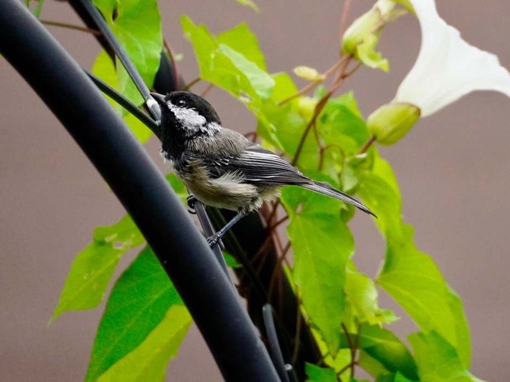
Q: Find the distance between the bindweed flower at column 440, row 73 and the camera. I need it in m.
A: 0.475 m
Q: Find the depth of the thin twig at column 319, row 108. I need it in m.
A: 0.467 m
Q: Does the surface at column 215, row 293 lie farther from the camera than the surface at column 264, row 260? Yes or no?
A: no
